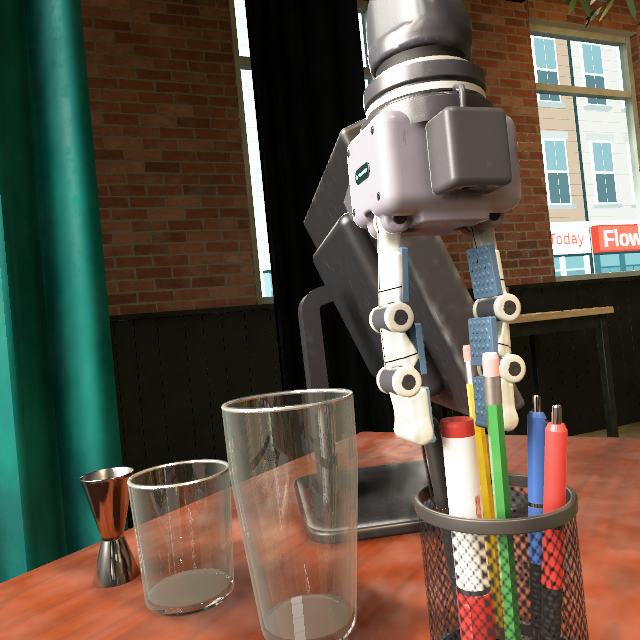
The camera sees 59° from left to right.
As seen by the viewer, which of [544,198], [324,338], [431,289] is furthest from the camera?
[544,198]

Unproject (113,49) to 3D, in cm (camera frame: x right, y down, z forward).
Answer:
(-129.6, -169.7, 352.9)

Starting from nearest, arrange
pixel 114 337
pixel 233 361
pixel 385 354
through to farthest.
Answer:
pixel 385 354
pixel 114 337
pixel 233 361

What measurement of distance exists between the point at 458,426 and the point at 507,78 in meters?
5.057

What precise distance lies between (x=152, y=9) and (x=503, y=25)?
2.843m

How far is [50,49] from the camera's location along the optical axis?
126.2cm

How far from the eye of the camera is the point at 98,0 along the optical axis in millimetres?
3512

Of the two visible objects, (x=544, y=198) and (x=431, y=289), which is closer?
(x=431, y=289)

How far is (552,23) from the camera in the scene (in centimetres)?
492.2

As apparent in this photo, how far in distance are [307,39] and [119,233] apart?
165.5cm

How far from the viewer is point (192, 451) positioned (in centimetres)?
354.0

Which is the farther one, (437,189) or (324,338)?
(324,338)

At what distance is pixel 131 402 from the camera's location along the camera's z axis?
3.423m

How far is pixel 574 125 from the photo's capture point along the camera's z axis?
14.520 meters

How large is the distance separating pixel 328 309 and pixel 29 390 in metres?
1.531

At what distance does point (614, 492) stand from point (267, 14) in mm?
2623

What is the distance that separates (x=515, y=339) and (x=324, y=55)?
2.830 meters

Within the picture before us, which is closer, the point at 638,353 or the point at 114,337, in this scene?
the point at 114,337

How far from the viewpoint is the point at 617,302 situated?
16.157 feet

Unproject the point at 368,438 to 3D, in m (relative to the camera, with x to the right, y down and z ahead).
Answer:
(0.083, 0.202, 0.957)

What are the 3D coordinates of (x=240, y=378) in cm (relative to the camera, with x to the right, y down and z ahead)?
(-52.0, 38.2, 367.5)

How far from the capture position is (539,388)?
401.2cm

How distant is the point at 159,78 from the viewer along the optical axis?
3623 millimetres
